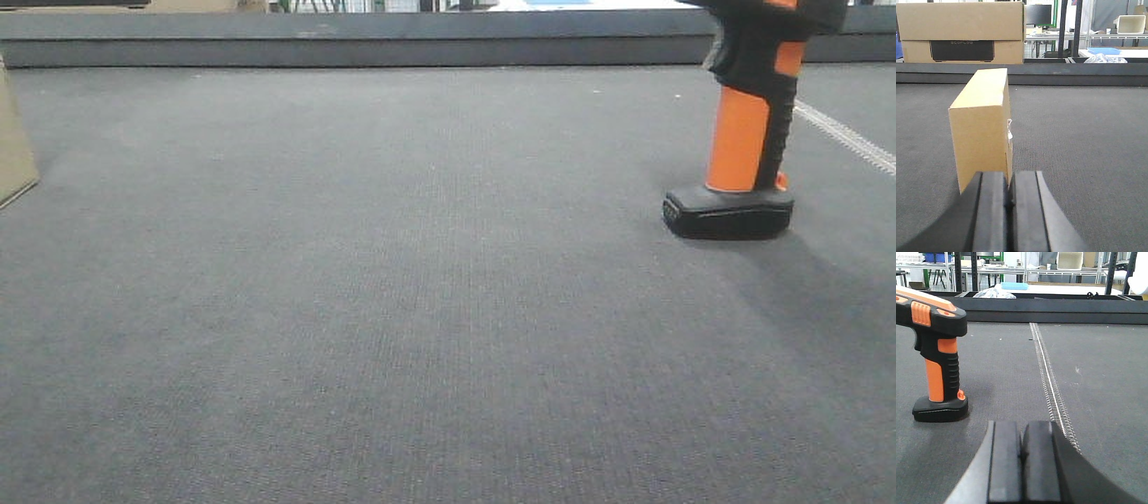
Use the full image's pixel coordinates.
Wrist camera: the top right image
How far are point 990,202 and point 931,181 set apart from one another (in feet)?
1.072

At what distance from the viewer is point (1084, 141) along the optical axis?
0.529m

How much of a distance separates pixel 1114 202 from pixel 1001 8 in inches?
29.92

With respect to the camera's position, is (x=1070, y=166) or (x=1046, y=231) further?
(x=1070, y=166)

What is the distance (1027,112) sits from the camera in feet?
2.236

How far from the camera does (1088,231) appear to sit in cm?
31.0

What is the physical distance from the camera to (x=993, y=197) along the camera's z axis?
92 millimetres

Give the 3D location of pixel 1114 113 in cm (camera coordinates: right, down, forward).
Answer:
(23.5, -3.2, 68.5)

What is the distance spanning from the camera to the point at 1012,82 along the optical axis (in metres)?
0.958

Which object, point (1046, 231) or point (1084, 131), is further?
point (1084, 131)

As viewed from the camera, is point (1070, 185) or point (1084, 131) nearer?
point (1070, 185)

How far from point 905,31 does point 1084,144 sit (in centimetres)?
76.2

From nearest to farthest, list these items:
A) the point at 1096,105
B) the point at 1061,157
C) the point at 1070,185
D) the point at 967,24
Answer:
the point at 1070,185 → the point at 1061,157 → the point at 1096,105 → the point at 967,24

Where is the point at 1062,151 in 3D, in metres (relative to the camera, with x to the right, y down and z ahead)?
(0.074, 0.047, 0.486)

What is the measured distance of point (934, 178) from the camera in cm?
39.5

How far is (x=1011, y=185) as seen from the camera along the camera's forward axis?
101 millimetres

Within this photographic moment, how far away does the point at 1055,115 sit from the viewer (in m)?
0.667

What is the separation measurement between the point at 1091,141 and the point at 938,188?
30.9 cm

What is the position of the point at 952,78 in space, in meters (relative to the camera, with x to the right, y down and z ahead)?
(-0.262, -0.179, 0.954)

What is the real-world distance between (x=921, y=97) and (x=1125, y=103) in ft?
2.004

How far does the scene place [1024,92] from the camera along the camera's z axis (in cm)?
86.7

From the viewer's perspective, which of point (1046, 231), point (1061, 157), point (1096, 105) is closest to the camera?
point (1046, 231)

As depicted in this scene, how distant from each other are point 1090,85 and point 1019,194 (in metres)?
0.916
